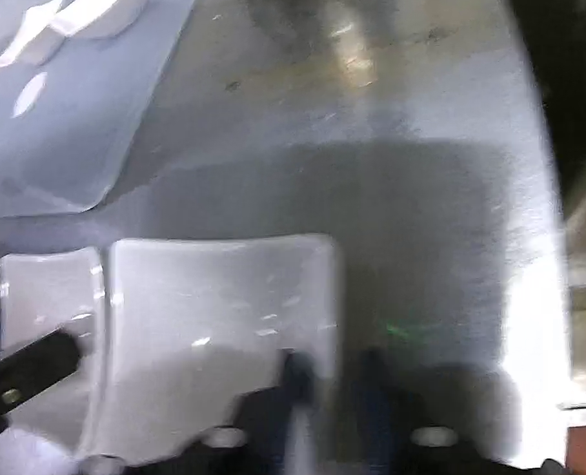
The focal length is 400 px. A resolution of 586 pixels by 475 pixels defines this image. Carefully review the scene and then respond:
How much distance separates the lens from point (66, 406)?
169 millimetres

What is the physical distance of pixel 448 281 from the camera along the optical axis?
152 mm

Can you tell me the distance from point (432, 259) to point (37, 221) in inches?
10.47

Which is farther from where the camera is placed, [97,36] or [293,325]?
[97,36]

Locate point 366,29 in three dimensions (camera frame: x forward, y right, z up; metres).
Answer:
(0.191, 0.037, 0.112)

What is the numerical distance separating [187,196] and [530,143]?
0.554ft

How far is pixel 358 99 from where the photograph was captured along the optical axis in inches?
7.21

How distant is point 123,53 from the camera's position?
0.850 ft

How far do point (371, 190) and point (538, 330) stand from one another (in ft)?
0.304

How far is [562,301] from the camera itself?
0.131m

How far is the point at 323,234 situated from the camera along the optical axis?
0.175m

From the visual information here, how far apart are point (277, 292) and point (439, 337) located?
2.73 inches

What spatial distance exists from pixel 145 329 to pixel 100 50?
0.240 m

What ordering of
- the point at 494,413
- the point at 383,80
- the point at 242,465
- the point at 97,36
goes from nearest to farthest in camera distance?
the point at 242,465 < the point at 494,413 < the point at 383,80 < the point at 97,36

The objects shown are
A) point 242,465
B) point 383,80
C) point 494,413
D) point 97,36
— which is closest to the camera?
point 242,465

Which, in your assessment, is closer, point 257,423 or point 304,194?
point 257,423

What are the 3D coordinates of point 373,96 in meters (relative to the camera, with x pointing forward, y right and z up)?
(0.181, 0.037, 0.068)

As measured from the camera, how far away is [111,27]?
26.1cm

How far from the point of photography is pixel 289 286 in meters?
0.167

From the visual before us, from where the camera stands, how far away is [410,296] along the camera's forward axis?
0.156m

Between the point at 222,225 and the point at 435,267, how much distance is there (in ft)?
0.333

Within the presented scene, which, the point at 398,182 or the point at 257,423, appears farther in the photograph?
the point at 398,182

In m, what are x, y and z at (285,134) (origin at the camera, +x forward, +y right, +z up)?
(0.193, -0.004, 0.051)
